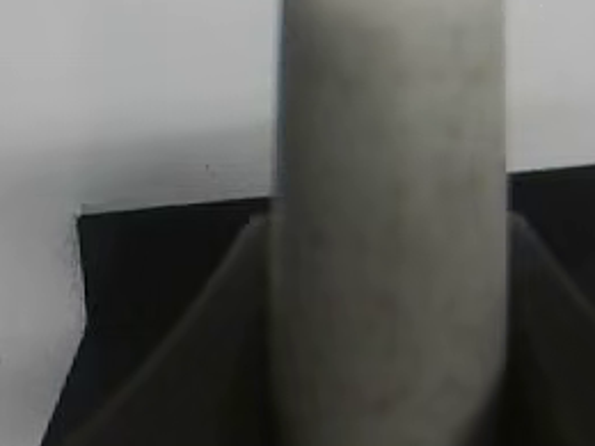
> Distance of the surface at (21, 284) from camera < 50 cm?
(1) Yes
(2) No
1
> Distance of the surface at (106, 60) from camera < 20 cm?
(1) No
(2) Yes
1
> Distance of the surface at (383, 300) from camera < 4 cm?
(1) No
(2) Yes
1
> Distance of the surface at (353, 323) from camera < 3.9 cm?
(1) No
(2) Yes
1
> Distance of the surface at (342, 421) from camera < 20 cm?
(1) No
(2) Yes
2
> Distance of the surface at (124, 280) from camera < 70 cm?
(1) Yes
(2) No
1
